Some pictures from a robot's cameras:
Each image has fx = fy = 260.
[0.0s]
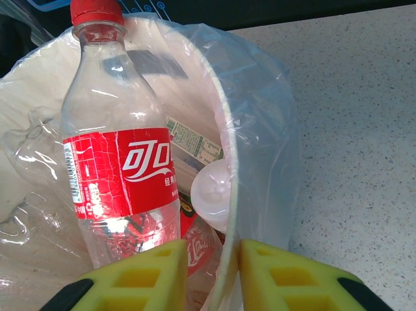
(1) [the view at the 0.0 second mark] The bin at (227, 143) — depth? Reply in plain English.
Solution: Approximately 10.6 centimetres.
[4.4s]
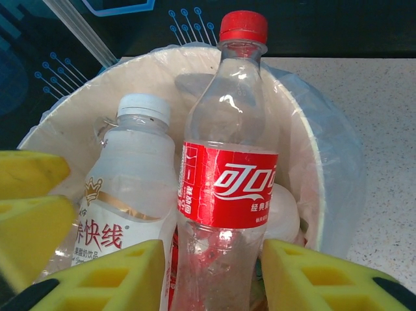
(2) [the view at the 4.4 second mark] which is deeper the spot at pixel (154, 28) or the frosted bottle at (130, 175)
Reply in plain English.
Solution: The spot at pixel (154, 28), it's more distant.
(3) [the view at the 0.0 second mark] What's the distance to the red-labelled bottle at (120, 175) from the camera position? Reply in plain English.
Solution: It's roughly 13.5 centimetres from the lens.
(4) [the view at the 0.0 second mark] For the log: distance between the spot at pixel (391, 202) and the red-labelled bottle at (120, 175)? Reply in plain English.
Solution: roughly 33.8 centimetres
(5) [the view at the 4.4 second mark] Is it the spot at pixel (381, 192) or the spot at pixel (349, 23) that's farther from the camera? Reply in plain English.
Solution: The farther one is the spot at pixel (349, 23).
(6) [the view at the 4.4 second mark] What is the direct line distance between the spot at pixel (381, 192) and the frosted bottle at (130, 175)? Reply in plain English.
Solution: 37.7 centimetres
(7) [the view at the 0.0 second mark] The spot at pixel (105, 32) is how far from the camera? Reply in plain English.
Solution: Maybe 15.1 centimetres.
